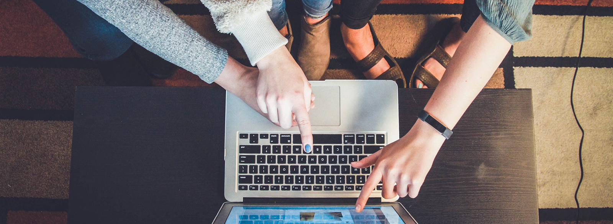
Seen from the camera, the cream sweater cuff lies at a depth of 548 millimeters.
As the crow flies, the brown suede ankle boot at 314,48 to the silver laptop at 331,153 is 377 millimeters.
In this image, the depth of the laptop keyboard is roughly 594 millimeters.
